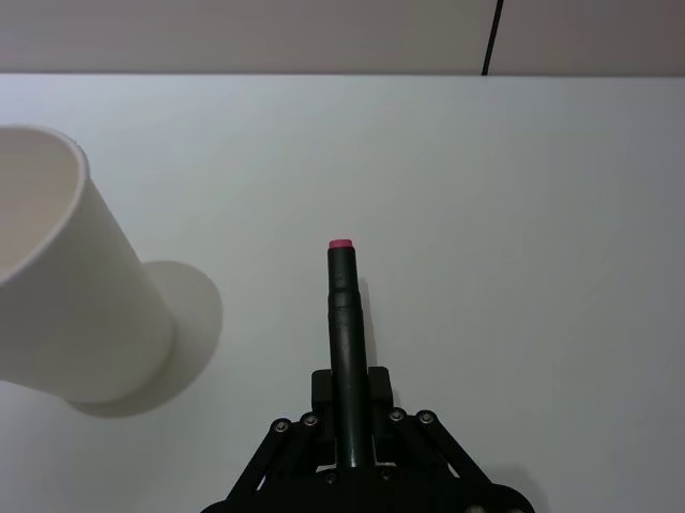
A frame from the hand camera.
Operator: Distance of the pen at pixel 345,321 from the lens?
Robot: About 170 millimeters.
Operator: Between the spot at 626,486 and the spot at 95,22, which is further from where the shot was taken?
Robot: The spot at 95,22.
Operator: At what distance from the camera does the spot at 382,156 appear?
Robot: About 307 millimeters.
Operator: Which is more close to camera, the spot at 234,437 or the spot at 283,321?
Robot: The spot at 234,437.
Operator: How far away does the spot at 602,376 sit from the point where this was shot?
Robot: About 207 millimeters.
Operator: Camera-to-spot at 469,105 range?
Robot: About 332 millimeters.
